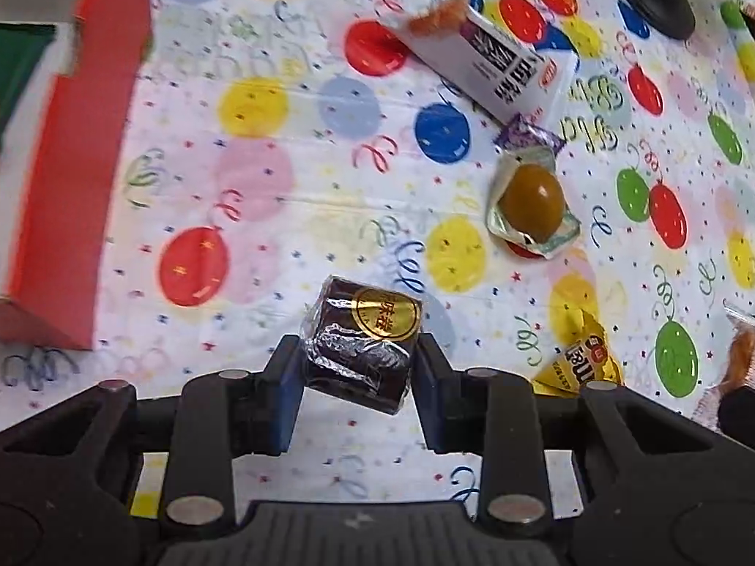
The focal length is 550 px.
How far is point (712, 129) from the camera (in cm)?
41.3
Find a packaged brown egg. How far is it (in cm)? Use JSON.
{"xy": [533, 198], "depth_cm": 30.1}
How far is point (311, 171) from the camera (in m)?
0.302
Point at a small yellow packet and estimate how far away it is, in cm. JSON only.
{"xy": [578, 364], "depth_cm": 27.0}
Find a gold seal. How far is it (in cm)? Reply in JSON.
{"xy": [387, 315], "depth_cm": 14.5}
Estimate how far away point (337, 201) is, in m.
0.299
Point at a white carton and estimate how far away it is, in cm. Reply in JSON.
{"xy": [493, 67], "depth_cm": 31.9}
